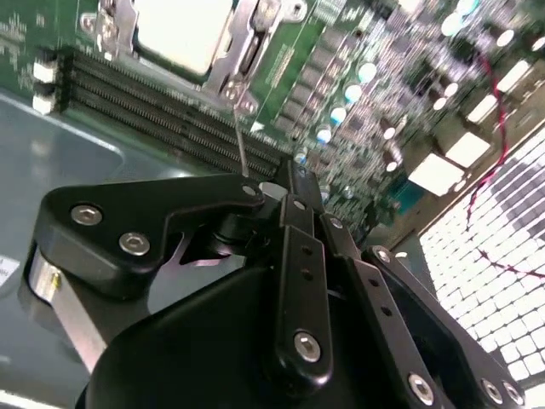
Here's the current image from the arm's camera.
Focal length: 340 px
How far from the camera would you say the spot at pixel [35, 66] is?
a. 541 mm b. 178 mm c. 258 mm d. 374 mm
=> b
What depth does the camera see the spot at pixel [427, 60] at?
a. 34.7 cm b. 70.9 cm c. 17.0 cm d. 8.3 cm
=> c
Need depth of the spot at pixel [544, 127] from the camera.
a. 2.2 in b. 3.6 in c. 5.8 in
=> c
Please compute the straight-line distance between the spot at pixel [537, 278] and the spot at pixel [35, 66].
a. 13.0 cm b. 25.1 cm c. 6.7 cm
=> b
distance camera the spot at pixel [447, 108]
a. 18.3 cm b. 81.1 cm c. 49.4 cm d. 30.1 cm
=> a
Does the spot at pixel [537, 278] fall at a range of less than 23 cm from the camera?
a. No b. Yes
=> b
